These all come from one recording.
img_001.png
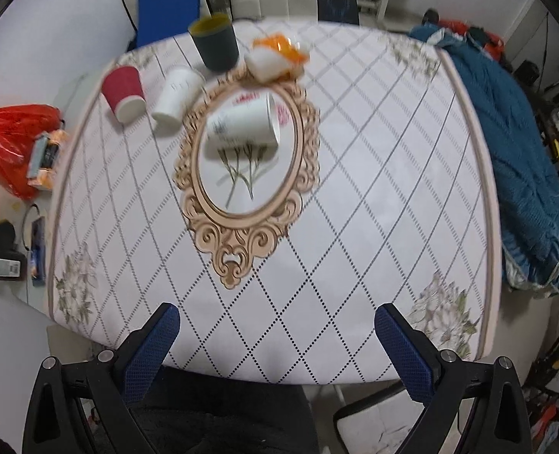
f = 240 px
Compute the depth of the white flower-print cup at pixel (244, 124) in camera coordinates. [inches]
11.0
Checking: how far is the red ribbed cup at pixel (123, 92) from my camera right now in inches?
12.1
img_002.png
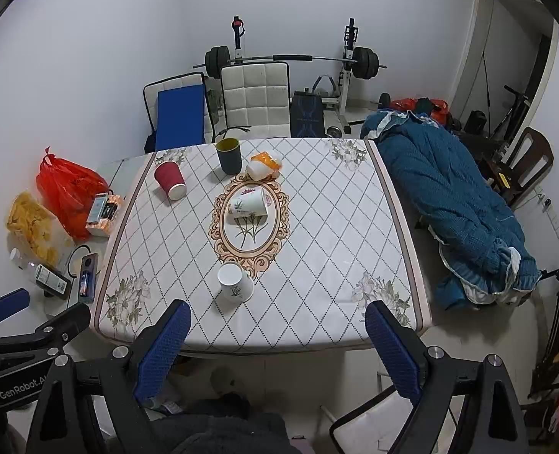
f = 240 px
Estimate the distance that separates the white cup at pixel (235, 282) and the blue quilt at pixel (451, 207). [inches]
49.3
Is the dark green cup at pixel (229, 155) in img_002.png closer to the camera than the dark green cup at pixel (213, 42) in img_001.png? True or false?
false
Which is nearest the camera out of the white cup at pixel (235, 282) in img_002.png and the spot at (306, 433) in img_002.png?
white cup at pixel (235, 282) in img_002.png
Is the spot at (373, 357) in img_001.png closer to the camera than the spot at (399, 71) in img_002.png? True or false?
true
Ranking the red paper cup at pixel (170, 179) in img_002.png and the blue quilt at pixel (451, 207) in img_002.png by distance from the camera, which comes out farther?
blue quilt
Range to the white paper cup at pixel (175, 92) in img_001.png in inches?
12.0
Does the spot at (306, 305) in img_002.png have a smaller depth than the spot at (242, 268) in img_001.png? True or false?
false
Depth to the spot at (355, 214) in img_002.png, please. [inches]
25.9
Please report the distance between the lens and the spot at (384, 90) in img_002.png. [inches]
88.2
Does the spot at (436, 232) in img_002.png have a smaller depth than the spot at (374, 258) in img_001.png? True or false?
false
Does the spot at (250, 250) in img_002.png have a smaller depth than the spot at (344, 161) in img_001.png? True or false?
false
